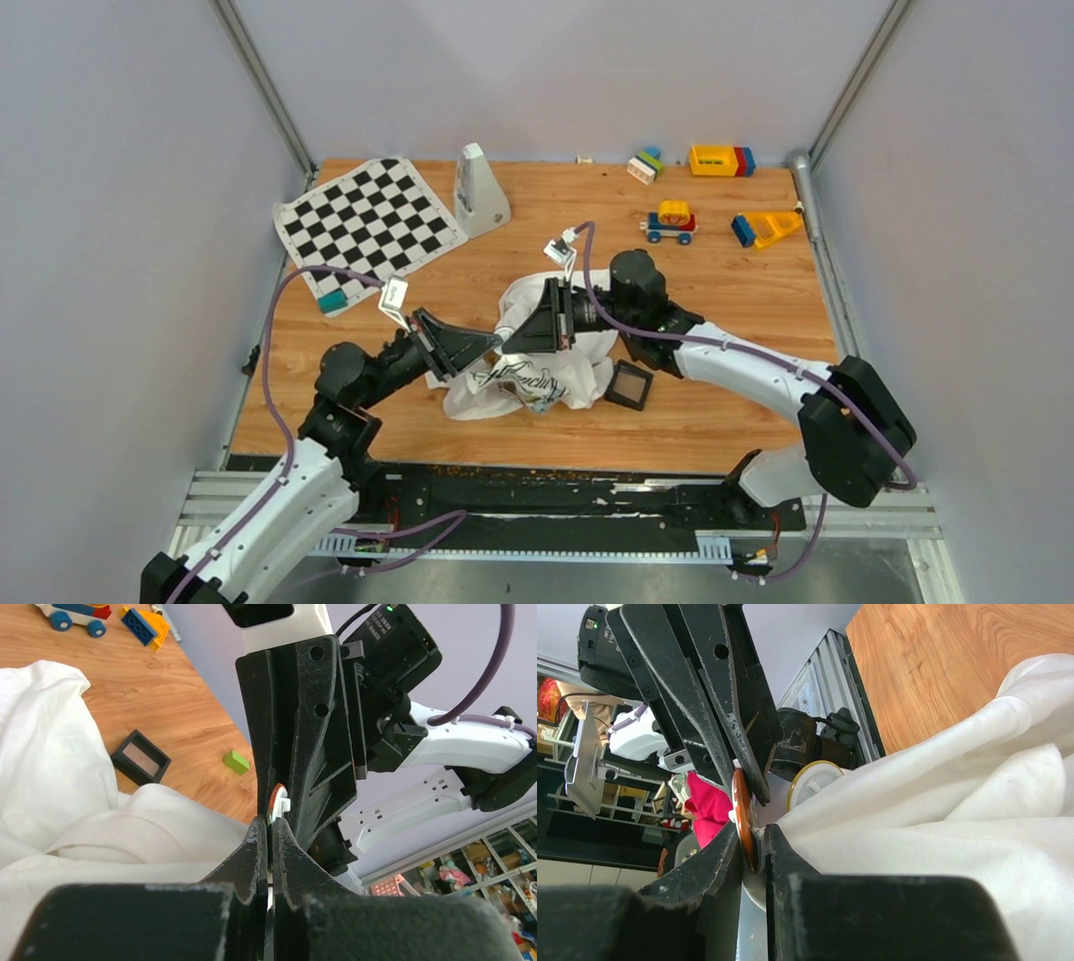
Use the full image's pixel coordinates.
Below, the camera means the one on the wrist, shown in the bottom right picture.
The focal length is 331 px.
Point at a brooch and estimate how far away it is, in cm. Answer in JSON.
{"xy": [744, 812], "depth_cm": 12.6}
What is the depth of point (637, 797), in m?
4.415
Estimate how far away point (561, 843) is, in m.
4.145
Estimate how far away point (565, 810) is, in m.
4.364
